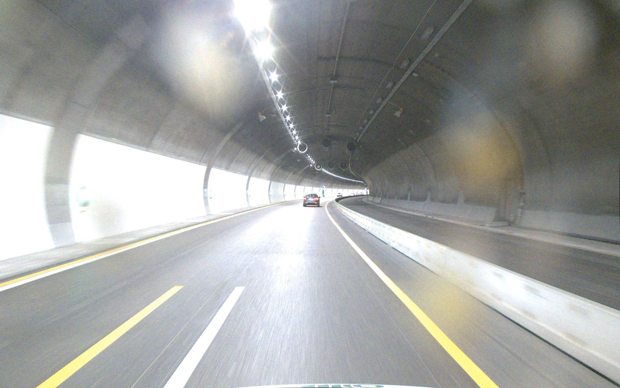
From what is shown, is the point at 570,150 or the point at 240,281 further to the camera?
the point at 570,150

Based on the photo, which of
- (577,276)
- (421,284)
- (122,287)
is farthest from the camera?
(577,276)

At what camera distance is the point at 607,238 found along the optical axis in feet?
53.6

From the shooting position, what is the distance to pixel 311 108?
42003 mm

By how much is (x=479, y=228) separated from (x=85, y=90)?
17.7 metres

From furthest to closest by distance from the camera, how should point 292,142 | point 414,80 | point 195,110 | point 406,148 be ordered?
point 292,142
point 406,148
point 414,80
point 195,110

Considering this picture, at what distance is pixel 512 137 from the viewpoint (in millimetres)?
24196

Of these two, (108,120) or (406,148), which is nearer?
(108,120)

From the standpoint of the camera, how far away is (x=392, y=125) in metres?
42.6

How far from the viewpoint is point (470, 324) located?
20.4ft

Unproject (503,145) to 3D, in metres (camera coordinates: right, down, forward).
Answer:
(9.32, -2.11, 25.80)

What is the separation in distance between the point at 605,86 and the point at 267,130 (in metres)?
30.8

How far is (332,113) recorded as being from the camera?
140 feet

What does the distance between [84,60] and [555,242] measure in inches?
591

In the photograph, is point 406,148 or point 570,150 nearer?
point 570,150

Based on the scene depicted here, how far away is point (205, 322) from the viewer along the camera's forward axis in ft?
20.3

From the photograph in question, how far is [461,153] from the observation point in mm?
32780

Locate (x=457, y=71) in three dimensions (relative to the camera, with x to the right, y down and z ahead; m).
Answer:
(6.45, -5.11, 23.55)

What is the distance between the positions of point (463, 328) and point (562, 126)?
52.6ft

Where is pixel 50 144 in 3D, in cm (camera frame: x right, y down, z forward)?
(-689, -116, 1357)

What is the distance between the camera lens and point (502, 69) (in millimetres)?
20294

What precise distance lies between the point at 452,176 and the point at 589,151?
18.2m

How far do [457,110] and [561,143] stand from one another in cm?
829
